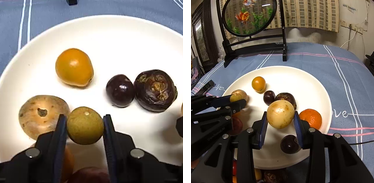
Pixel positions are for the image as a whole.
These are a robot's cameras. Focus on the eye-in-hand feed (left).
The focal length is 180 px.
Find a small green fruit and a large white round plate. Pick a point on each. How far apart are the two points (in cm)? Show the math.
Small green fruit: pixel (85, 125), depth ~ 10.6 cm
Large white round plate: pixel (141, 34), depth ~ 22.7 cm
Offset in the image plane ~ 11.3 cm
Depth offset = 22.7 - 10.6 = 12.1 cm
Total distance = sqrt(offset in the image plane**2 + depth offset**2) = sqrt(11.3**2 + 12.1**2) = 16.6 cm
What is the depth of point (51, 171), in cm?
6.9
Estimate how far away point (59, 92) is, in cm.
18.8
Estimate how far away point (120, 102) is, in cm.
16.9
